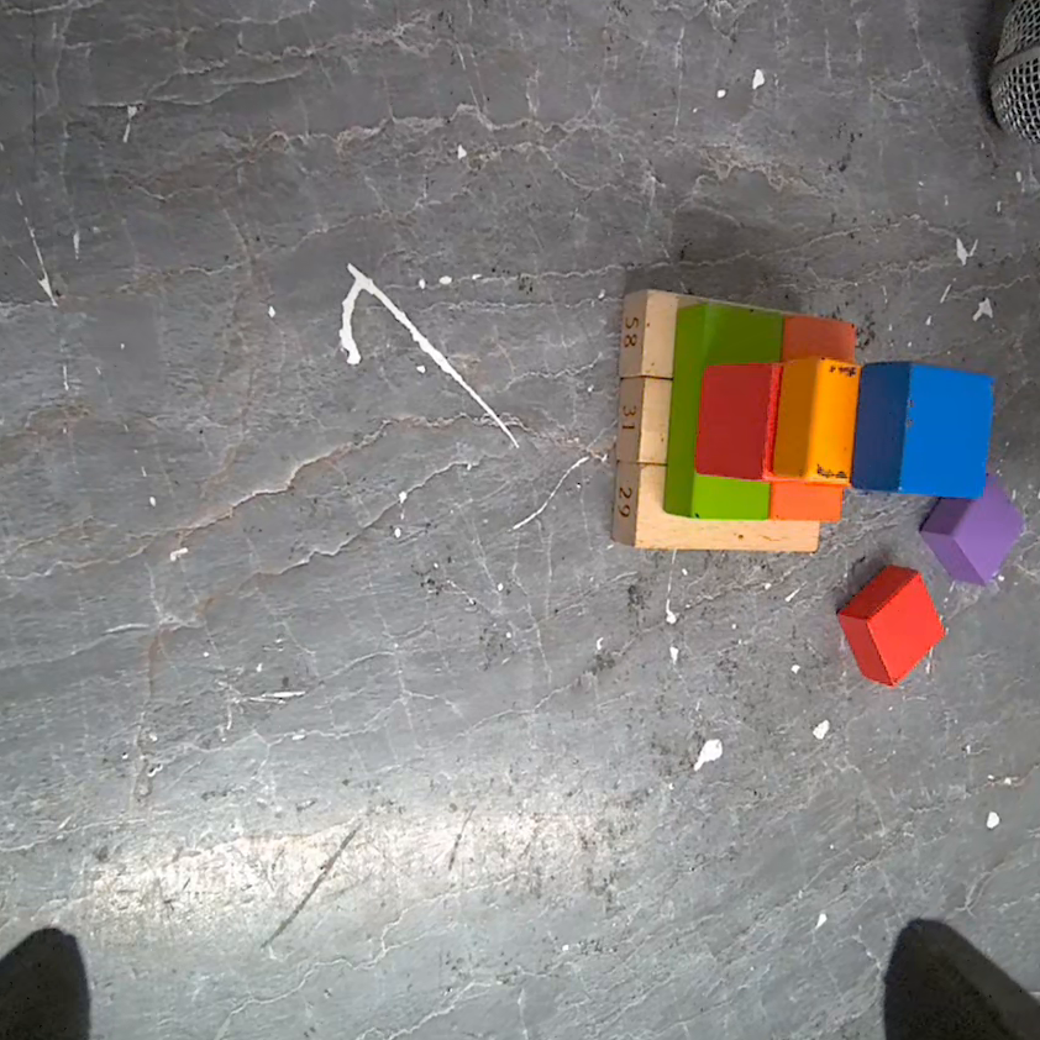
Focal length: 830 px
Prompt: Which half of the photo, left or right, would you crop off to get rid of the green block at column 726, row 337?
Response: right

Prompt: Moving the yellow-orange block at column 817, row 383 away from the photo's centre by pushing: which side is the pusher on, right or left?
Response: left

Prompt: Seen from the camera, which direction should I sweep my arm to get from the green block at column 726, row 337 over to the red block at column 891, row 620: left or right?
Response: right

Prompt: If the red block at column 891, row 620 must end up exactly halfway across the photo, which way does it travel, left or right?
Response: left

Prompt: If a level laser beam moves upward across the image from its bottom, which of the red block at column 891, row 620 or the yellow-orange block at column 817, row 383 does it cross first?
Response: the red block

